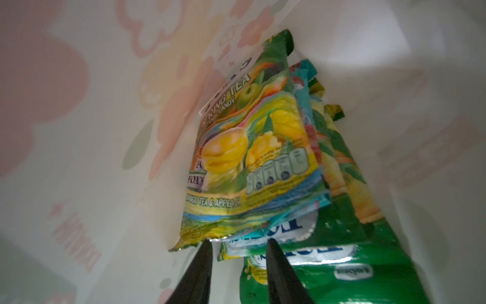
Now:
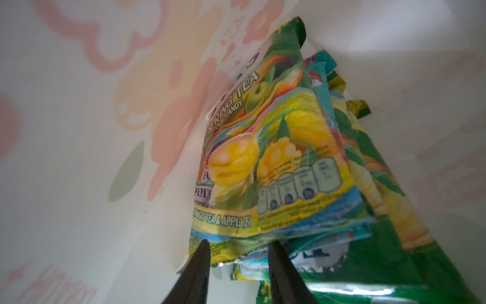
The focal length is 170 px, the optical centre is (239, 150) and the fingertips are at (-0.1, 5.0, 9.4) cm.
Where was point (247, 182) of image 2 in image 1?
[237, 169]
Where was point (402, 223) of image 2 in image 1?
[361, 203]
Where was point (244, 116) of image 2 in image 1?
[236, 112]
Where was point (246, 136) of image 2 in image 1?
[237, 130]
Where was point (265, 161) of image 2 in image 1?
[253, 151]
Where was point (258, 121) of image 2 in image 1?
[248, 117]
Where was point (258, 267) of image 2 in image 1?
[243, 245]
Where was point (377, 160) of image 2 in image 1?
[346, 154]
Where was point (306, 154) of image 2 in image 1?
[285, 145]
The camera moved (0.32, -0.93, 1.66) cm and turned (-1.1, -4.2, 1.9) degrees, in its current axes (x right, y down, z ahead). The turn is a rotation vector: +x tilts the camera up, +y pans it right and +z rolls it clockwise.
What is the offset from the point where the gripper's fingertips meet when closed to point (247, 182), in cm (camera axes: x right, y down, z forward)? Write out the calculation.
In image 1: (237, 169)
Lens distortion: small
Without the rotation = (237, 169) rotated by (1.1, 4.2, -1.9) degrees = (250, 166)
Shift in y = 166 - 182 = -16 px
Pixels from centre = 166 - 150 = 16 px
Depth = (focal length · move down - pixels from centre · move ahead) / shift = (170 · (-0.93) - 16 · 1.66) / (-16) = (-158.1 - 26.56) / (-16) = -184.66 / (-16) = 11.5 cm
Right of the camera ≈ 0.5 cm
Down from the camera ≈ 2.0 cm
Offset = (right, down, depth) - fingertips = (0.5, 2.0, 11.5) - (-0.1, 5.0, 9.4) = (0.6, -3.0, 2.1) cm
Is that point where the fingertips would close? no
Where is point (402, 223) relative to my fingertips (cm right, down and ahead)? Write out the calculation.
In image 1: (361, 203)
Lens distortion: small
Without the rotation = (361, 203) rotated by (1.1, 4.2, -1.9) degrees = (382, 198)
Shift in y = 198 - 223 = -25 px
Pixels from centre = 198 - 150 = 48 px
Depth = (focal length · move down - pixels from centre · move ahead) / shift = (170 · (-0.93) - 48 · 1.66) / (-25) = (-158.1 - 79.68) / (-25) = -237.78 / (-25) = 9.5 cm
Right of the camera ≈ 9.2 cm
Down from the camera ≈ 3.8 cm
Offset = (right, down, depth) - fingertips = (9.2, 3.8, 9.5) - (-0.1, 5.0, 9.4) = (9.3, -1.2, 0.1) cm
Is that point where the fingertips would close? no
